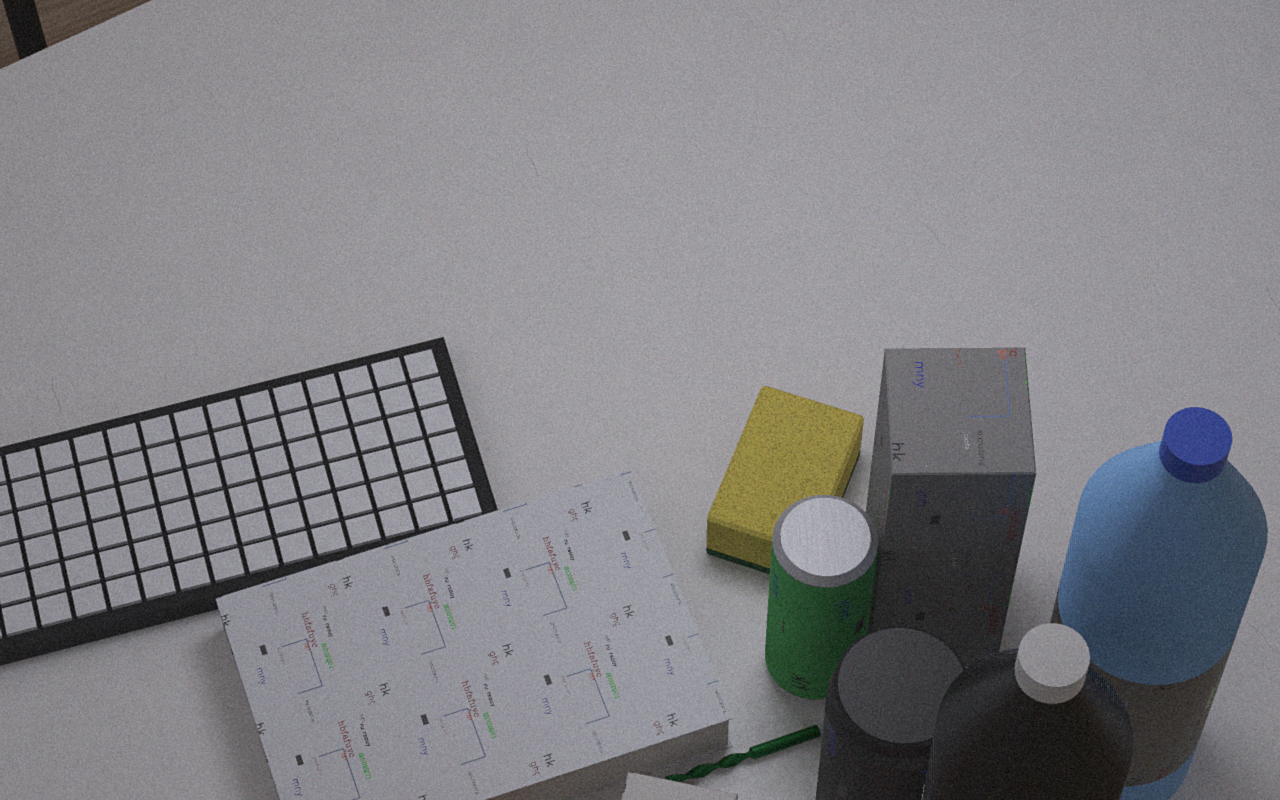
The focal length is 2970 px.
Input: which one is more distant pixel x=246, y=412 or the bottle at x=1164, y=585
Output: pixel x=246, y=412
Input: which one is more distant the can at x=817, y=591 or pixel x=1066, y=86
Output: pixel x=1066, y=86
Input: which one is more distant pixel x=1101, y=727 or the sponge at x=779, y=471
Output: the sponge at x=779, y=471
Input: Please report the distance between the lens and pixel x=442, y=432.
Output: roughly 1.66 m
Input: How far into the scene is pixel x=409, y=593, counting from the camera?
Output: roughly 1.58 m
